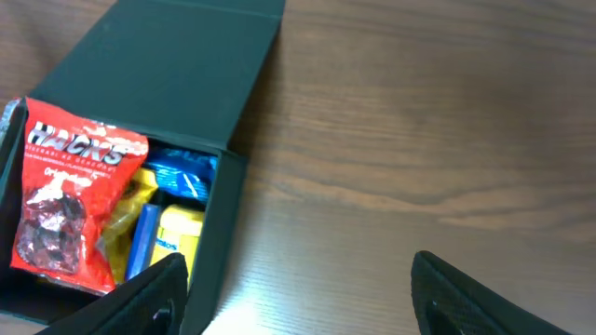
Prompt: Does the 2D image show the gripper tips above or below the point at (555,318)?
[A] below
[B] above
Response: [B]

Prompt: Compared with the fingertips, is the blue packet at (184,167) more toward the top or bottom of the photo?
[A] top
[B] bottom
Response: [A]

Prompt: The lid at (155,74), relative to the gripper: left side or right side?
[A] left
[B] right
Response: [A]

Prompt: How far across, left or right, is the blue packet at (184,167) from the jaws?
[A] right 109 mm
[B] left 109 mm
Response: [B]

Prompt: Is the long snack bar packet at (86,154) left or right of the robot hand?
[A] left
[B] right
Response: [A]

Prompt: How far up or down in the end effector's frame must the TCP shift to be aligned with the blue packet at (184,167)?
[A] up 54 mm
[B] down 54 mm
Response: [B]

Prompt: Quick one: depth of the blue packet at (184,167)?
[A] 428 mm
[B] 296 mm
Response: [B]

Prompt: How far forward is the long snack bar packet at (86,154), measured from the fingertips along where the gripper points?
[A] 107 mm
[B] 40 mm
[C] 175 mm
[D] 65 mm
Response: [C]

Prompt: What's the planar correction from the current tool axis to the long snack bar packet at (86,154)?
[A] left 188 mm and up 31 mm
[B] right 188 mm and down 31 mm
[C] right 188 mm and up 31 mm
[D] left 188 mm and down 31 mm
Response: [D]

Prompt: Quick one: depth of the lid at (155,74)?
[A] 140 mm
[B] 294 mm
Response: [B]

